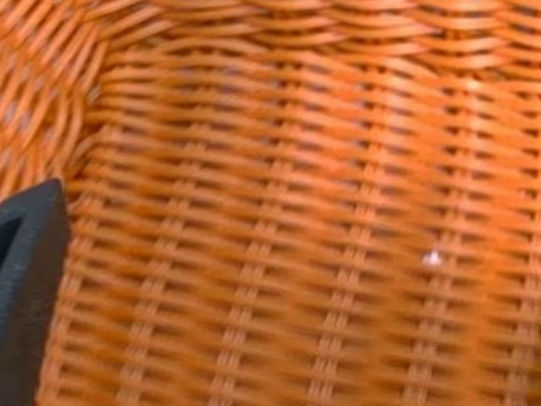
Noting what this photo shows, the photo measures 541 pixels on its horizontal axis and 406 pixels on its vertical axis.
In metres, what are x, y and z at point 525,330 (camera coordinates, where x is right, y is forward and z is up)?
(0.066, 0.233, -0.033)

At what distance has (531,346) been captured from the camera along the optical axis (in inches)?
9.11

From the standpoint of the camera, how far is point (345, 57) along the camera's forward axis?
10.39 inches

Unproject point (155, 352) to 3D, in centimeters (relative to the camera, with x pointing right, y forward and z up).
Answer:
(-3.1, 23.8, -4.0)

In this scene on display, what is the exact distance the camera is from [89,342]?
24.1cm

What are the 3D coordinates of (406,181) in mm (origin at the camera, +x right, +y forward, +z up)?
(37, 250, 6)

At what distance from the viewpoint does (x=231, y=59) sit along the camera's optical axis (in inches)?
10.48

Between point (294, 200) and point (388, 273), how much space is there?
0.108 ft

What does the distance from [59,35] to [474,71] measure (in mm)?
117

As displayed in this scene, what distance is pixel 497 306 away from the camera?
23.7cm

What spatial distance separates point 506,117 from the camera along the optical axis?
254 mm

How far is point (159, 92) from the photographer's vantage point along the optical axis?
0.27 m

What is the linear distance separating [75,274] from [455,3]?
126 mm

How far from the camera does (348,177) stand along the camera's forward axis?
0.25m

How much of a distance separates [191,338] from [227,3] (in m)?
0.09

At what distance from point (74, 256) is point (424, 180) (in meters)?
0.10

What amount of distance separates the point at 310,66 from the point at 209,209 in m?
0.05

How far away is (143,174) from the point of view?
0.26 m
